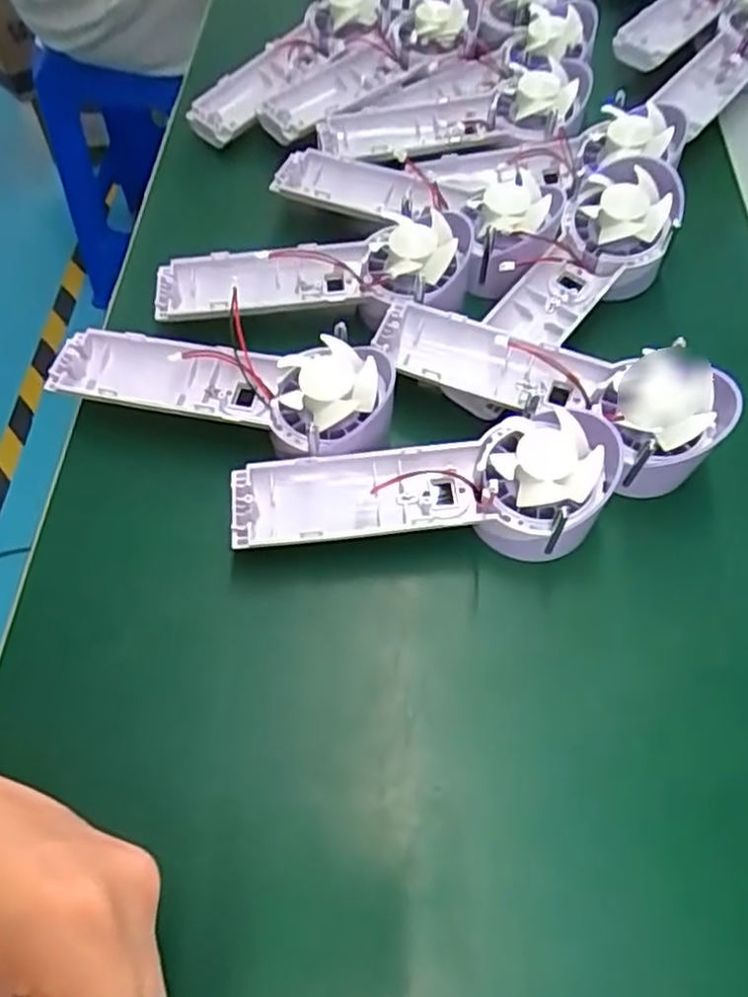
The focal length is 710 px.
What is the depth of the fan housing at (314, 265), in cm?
39.0
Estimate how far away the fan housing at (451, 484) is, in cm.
33.6
